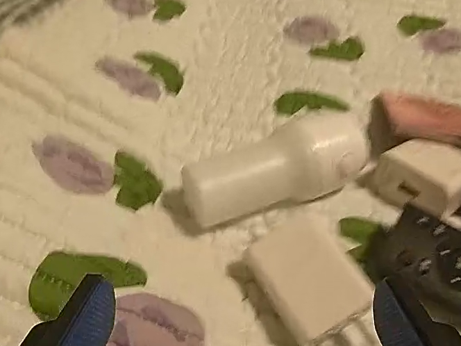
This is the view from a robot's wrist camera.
(1) If sunlight bounced off a mirror at the flat white charger and landed on the white plug cube at (426,174), which way in the frame would the reflected light travel, left or right?
A: right
B: left
Solution: A
(2) If a finger tracing straight across the picture must touch the flat white charger before the white plug cube at (426,174), does it start from the left or right?
A: left
B: right
Solution: A
